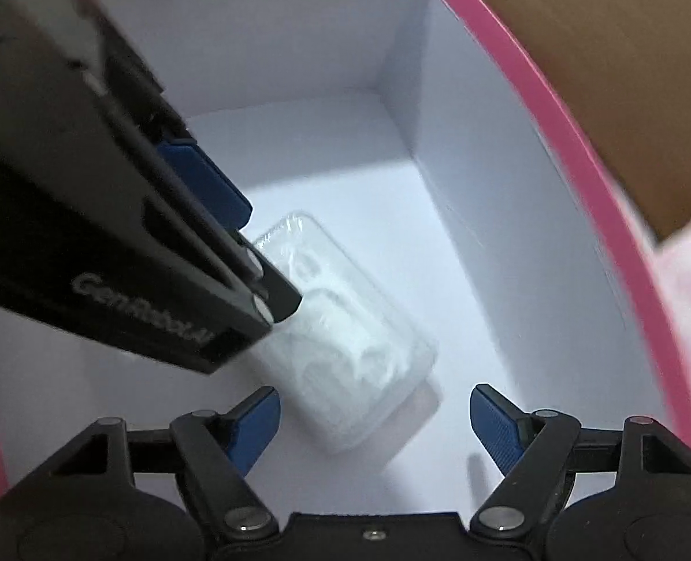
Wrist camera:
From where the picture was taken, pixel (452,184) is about 24.5 cm away.
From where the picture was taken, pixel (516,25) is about 29.3 cm away.
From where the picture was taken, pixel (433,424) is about 19.7 cm away.
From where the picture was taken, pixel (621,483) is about 5.6 cm away.
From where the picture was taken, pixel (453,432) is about 19.9 cm away.
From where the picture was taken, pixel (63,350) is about 16.2 cm away.
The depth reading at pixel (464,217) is 24.1 cm.
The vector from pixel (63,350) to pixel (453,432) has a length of 18.9 cm.
